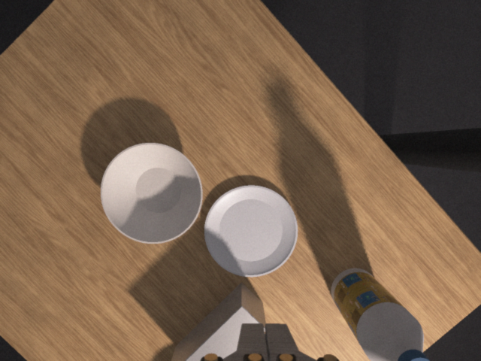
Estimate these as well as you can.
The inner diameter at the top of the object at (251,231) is 126 mm.
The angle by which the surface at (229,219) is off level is 0°.
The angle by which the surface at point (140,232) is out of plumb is 38°.
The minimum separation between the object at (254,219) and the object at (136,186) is 25 mm.
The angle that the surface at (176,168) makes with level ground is 42°.
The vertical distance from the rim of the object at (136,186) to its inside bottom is 37 mm.
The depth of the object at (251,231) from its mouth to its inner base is 7 mm.
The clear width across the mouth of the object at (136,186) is 128 mm.
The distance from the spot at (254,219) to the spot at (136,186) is 173 mm.
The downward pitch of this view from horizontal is 84°.
